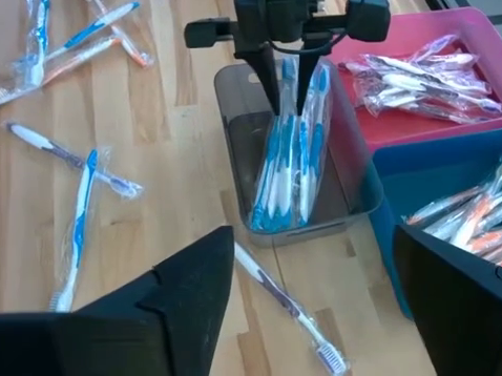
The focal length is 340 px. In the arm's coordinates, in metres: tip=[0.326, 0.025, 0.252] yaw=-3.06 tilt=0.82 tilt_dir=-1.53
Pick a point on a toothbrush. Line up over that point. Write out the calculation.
Toothbrush: at (331, 358)
Where the gripper would land: (289, 319)
Offset right in the picture ≈ 0.040 m
Offset up in the picture ≈ -0.036 m
Picture right, in the arm's axes = (cos(yaw), sin(yaw)) = (cos(-3.06), sin(-3.06)) = (-0.997, -0.082)
Picture up, in the arm's axes = (-sin(yaw), cos(yaw)) = (0.082, -0.997)
Move = offset right · picture right + offset up · picture up = 0.040 · (-0.997, -0.082) + (-0.036) · (0.082, -0.997) = (-0.043, 0.033) m
Target = tip + move = (0.326, 0.025) + (-0.043, 0.033) = (0.283, 0.058) m
Distance to move = √((-0.043)² + 0.033²) = 0.054 m
Lined up before the move (within 0.02 m)? 0.054 ≥ 0.02, so no
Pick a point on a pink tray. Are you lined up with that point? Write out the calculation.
Pink tray: at (397, 127)
Where the gripper would land: (289, 319)
Offset right in the picture ≈ 0.143 m
Offset up in the picture ≈ 0.238 m
Picture right, in the arm's axes = (cos(yaw), sin(yaw)) = (cos(-3.06), sin(-3.06)) = (-0.997, -0.082)
Picture up, in the arm's axes = (-sin(yaw), cos(yaw)) = (0.082, -0.997)
Move = offset right · picture right + offset up · picture up = 0.143 · (-0.997, -0.082) + 0.238 · (0.082, -0.997) = (-0.123, -0.249) m
Target = tip + move = (0.326, 0.025) + (-0.123, -0.249) = (0.203, -0.224) m
Distance to move = √((-0.123)² + (-0.249)²) = 0.278 m
Lined up (within 0.02 m)? 0.278 ≥ 0.02, so no
